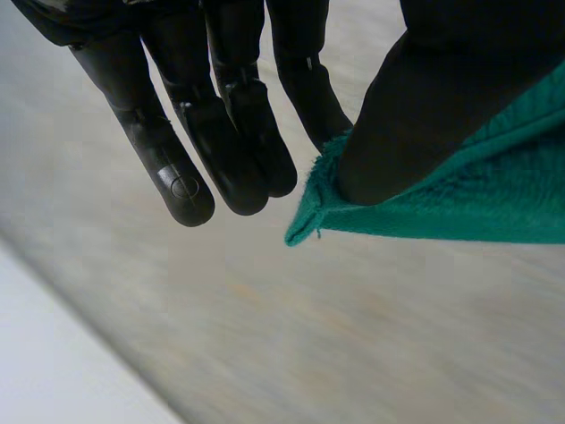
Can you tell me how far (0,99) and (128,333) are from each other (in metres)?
0.698

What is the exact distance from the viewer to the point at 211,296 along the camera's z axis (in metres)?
0.577

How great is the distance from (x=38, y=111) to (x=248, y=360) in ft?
2.452

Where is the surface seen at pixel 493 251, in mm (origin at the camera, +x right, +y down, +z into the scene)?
(273, 52, 449)

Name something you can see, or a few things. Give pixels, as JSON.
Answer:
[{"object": "towel", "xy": [479, 204]}]

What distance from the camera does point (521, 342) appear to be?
421mm

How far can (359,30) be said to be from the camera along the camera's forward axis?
577 mm

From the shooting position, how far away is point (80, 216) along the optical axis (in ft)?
2.335

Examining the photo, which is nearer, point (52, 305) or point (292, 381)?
point (292, 381)

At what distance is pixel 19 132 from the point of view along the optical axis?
2.706ft

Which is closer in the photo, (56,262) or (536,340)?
(536,340)

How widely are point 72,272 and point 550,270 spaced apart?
0.793 meters

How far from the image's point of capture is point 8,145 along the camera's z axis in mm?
827

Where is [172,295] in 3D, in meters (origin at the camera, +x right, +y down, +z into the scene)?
(-0.189, 0.145, 0.604)

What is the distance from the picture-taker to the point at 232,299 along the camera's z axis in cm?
56.3

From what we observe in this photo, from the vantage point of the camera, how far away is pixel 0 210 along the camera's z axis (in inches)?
31.26

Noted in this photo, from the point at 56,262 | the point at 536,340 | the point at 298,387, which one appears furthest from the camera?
the point at 56,262

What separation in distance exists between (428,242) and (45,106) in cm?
86.9
